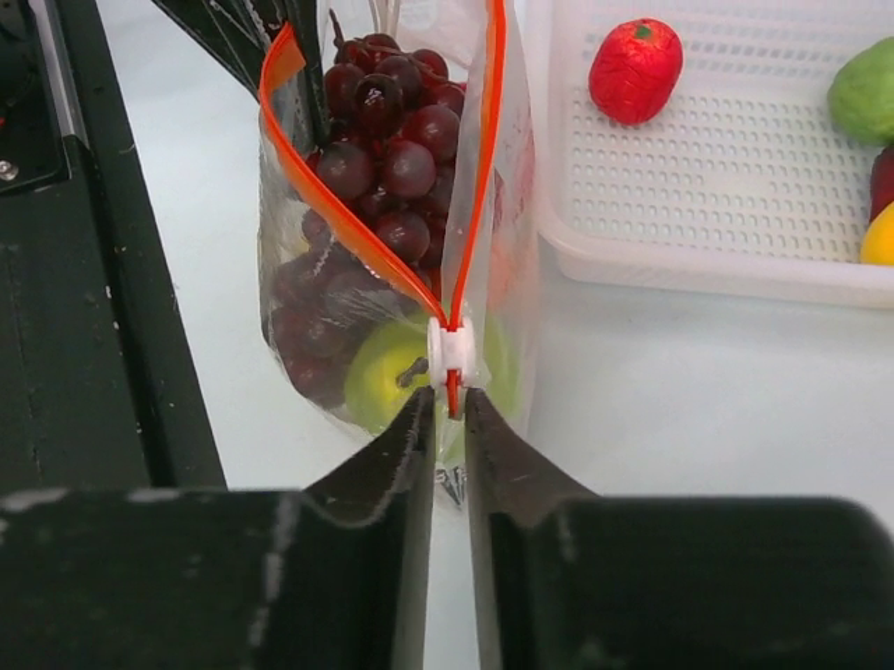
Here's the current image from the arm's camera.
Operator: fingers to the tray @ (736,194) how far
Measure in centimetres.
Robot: 36 cm
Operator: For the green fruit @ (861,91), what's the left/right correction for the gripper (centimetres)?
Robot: Right: 30 cm
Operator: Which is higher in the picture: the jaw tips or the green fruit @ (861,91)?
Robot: The green fruit @ (861,91)
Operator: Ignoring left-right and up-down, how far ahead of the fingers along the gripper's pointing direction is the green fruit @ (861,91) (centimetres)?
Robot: 31 cm
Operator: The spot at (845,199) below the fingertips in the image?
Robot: No
